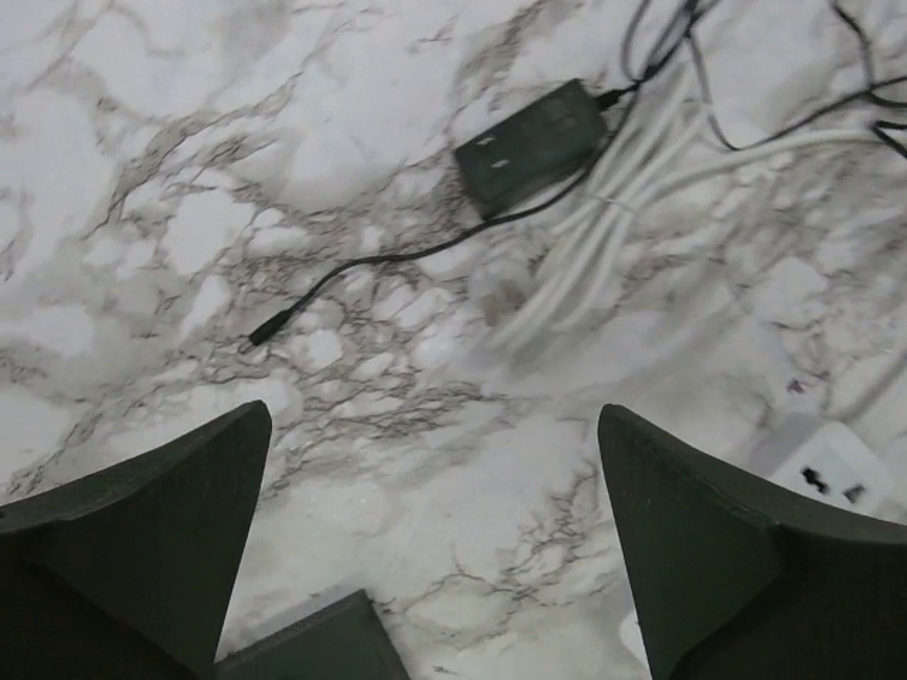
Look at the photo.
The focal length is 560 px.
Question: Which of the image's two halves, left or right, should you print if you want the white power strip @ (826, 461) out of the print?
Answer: Left

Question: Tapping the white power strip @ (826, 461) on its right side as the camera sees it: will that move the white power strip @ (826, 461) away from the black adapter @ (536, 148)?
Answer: No

